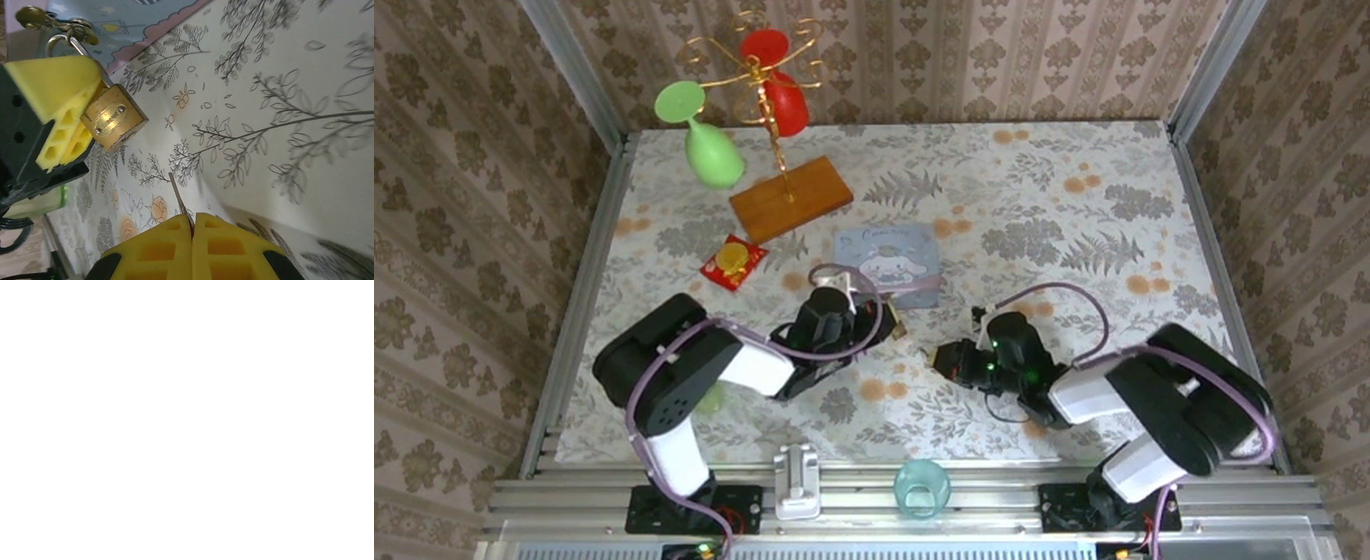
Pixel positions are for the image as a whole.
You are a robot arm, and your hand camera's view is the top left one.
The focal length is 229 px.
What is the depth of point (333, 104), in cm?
6.6
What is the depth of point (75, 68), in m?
0.117
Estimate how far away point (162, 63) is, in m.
0.140
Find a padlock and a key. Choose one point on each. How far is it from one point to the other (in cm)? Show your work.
Padlock: at (114, 118), depth ≈ 12.2 cm
Key: at (179, 199), depth ≈ 12.2 cm
Difference in the image plane ≈ 5.6 cm
Depth difference = 12.2 - 12.2 = 0.0 cm
Straight-line distance = √(difference in the image plane² + depth difference²) = √(5.6² + 0.0²) = 5.6 cm
